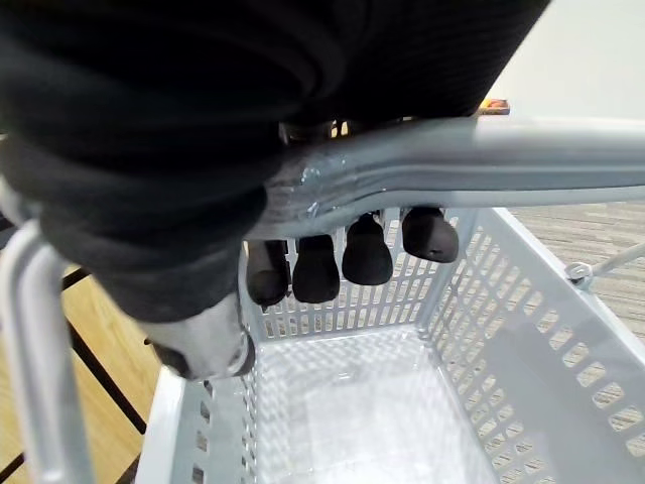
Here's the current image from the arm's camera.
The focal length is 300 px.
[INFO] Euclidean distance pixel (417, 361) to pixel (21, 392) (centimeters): 37.3
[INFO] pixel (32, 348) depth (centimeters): 7.2
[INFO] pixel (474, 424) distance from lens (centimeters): 31.2
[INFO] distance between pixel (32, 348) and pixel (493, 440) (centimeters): 35.4
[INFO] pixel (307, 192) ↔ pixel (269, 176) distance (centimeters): 1.8
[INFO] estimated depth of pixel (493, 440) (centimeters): 28.6
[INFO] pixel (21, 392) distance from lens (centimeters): 7.2
